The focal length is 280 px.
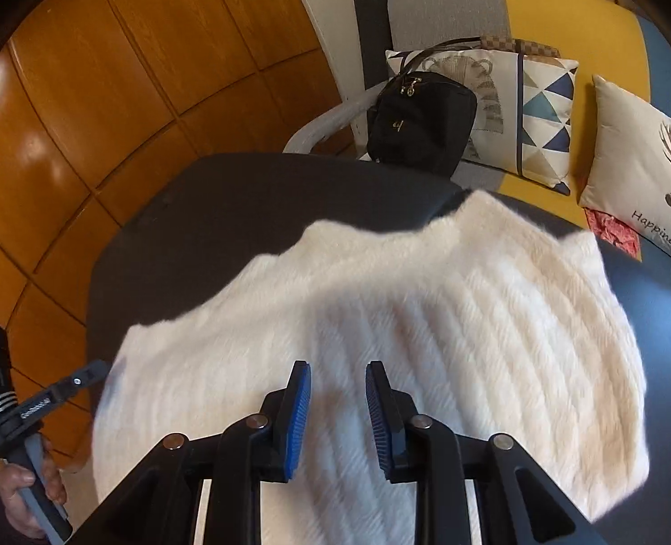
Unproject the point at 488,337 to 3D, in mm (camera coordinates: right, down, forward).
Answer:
(80, 32, 127)

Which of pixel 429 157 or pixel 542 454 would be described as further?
pixel 429 157

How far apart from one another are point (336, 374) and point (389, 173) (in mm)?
250

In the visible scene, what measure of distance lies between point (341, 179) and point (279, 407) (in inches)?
11.70

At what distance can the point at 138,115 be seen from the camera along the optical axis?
603 millimetres

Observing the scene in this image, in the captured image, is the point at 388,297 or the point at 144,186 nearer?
the point at 388,297

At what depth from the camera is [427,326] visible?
145 mm

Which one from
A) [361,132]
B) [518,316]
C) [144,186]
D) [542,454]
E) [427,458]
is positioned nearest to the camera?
[427,458]

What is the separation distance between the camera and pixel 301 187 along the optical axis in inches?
13.86

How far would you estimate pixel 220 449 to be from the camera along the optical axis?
5.8 cm

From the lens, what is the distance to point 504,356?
0.385ft

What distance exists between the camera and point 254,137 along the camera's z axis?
3.253 feet

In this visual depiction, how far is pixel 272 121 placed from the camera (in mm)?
1022

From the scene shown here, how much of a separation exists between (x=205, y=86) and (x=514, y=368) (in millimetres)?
1087

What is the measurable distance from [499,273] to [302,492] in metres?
0.167

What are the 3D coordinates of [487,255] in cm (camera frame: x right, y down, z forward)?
(9.9, -1.3, 16.3)

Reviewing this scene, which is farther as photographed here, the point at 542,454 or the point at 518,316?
the point at 518,316

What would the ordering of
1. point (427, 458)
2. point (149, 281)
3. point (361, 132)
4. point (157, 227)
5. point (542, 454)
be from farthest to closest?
point (361, 132) → point (157, 227) → point (149, 281) → point (542, 454) → point (427, 458)

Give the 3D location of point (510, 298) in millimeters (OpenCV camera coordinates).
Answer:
(99, 13, 135)

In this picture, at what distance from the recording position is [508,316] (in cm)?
12.9

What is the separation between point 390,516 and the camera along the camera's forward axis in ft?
0.294

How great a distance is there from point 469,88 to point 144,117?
0.917 metres

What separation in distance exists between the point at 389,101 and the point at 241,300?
63.2 centimetres
